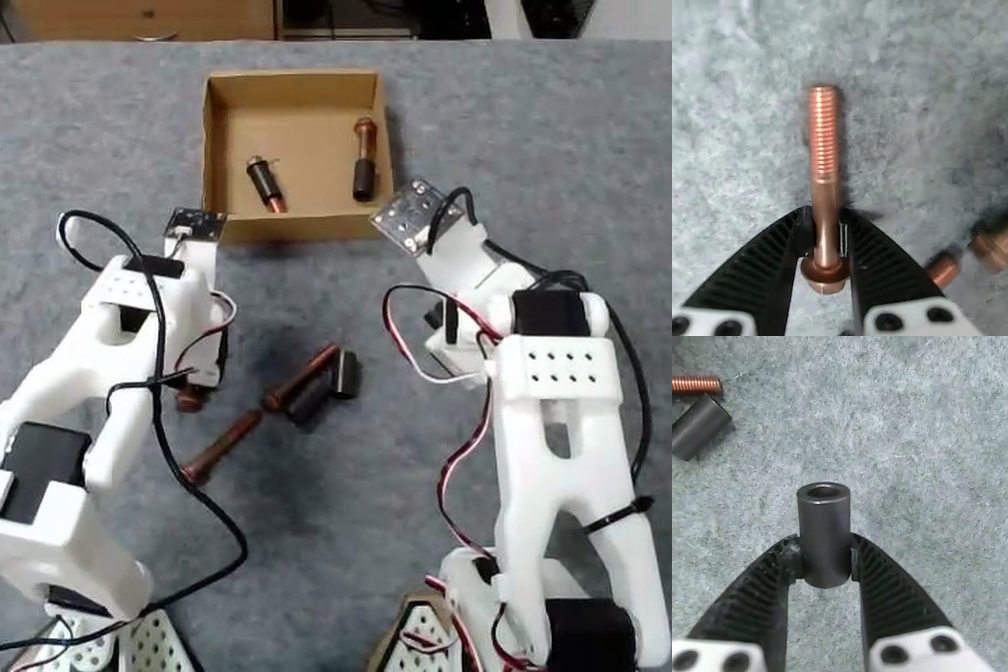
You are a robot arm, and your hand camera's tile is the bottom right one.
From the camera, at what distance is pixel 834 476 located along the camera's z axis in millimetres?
197

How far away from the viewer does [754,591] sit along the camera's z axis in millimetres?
95

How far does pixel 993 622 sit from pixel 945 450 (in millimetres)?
141

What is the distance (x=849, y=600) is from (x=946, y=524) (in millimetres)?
85

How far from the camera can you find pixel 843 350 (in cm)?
18.5

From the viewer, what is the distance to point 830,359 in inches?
7.26

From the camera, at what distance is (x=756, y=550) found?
196 mm

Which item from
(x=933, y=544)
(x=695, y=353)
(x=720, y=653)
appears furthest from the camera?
(x=933, y=544)

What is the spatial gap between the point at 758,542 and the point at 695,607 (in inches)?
2.11

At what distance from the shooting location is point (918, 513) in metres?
0.216

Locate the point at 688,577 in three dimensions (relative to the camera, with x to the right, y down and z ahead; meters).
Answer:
(-0.089, 0.043, 0.190)

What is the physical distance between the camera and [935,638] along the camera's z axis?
7.7 centimetres

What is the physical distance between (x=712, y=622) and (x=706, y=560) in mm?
118

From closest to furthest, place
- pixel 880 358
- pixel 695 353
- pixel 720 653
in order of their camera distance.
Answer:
pixel 720 653 < pixel 695 353 < pixel 880 358

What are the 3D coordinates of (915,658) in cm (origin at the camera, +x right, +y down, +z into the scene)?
(1.7, 3.5, 7.2)

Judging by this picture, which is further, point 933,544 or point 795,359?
point 933,544

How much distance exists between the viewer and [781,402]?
182mm

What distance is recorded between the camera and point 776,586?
9.9cm

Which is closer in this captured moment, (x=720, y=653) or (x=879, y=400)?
(x=720, y=653)

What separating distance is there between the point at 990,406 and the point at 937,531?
92mm

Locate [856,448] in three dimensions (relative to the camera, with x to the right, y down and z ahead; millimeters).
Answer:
(10, -35, 197)

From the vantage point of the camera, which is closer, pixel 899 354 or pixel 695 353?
pixel 695 353

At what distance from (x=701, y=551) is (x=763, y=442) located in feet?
0.241
